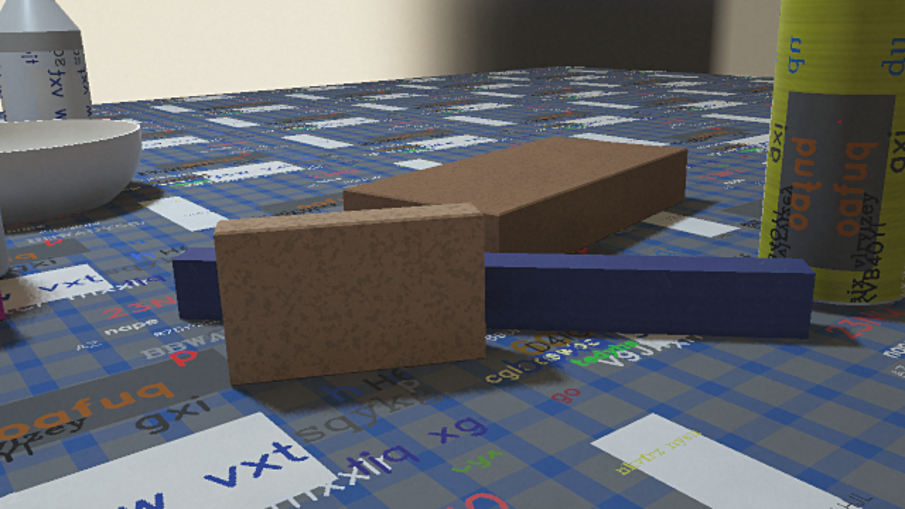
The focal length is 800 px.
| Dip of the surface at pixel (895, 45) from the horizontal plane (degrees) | 90 degrees |
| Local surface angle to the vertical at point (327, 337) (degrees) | 0 degrees |
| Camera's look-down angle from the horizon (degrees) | 17 degrees |
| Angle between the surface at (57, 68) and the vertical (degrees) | 0 degrees |
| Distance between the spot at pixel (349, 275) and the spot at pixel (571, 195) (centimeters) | 14.7 centimetres |
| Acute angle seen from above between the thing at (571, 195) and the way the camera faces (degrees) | 39 degrees |
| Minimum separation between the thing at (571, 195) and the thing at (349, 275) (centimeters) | 5.5 centimetres |
